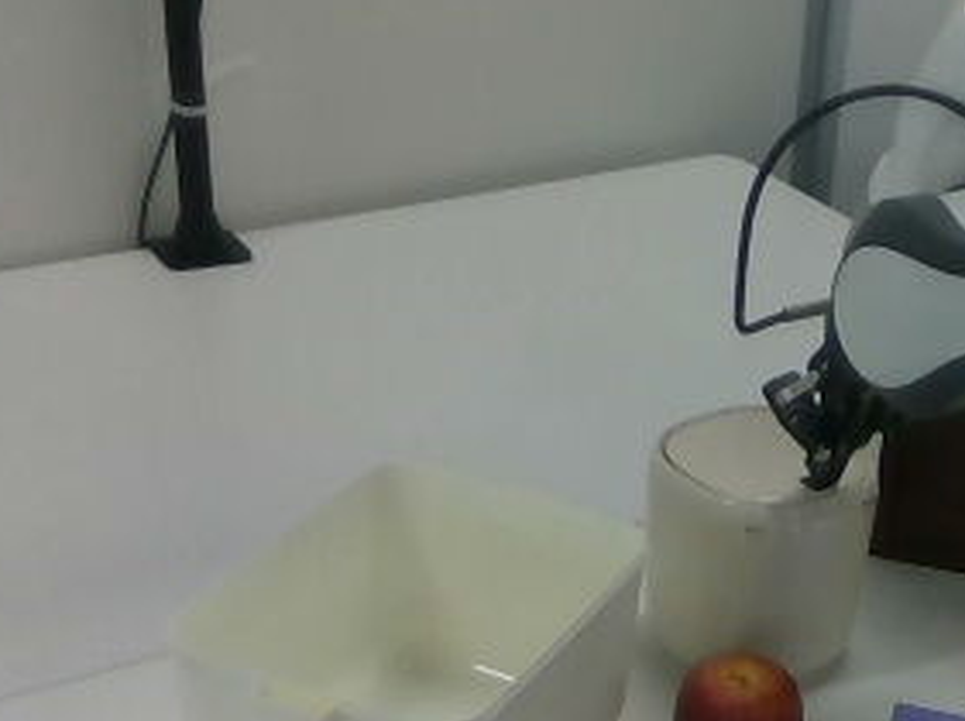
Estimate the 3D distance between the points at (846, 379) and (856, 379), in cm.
0.8
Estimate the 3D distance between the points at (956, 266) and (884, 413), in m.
0.302
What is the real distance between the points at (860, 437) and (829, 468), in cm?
3.1
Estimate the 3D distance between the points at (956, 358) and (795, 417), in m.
0.257
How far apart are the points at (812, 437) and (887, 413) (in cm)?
4.7
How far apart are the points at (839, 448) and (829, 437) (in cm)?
0.9
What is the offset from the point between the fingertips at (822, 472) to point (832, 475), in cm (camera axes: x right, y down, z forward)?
0.6, 0.3, -1.4
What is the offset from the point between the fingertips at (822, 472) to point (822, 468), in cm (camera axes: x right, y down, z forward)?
0.0, 0.0, -1.8
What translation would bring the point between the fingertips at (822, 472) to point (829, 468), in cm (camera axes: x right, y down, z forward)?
0.4, 0.0, -2.2
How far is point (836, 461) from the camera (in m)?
1.251
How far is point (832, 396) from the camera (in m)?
1.181
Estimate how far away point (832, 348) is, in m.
1.157
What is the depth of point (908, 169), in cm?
103.9
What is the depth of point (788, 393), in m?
1.178
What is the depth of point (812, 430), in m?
1.202
